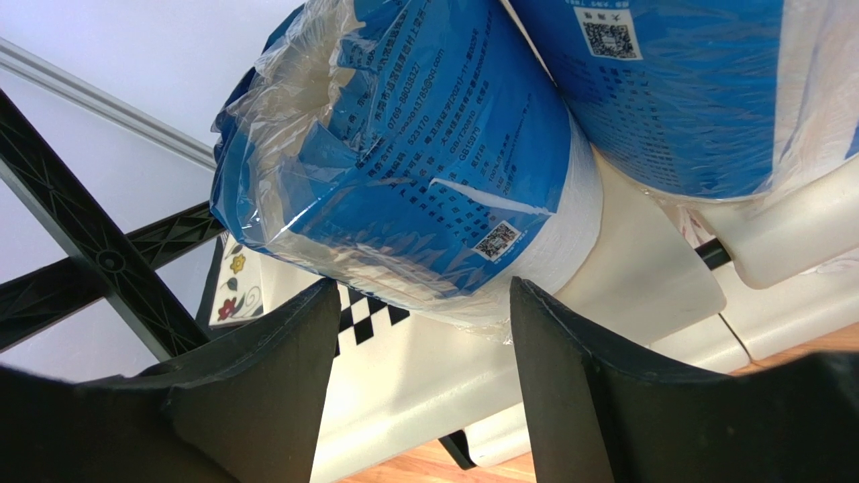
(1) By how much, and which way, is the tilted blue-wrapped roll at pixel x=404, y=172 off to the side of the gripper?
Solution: left: 0.4 cm
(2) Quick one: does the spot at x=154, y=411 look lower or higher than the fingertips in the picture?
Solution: lower
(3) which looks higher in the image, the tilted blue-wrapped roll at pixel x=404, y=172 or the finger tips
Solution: the tilted blue-wrapped roll at pixel x=404, y=172
